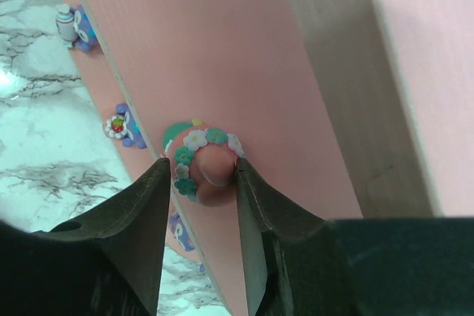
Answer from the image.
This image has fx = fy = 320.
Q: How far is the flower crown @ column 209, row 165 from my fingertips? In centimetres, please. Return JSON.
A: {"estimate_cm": 0.4}
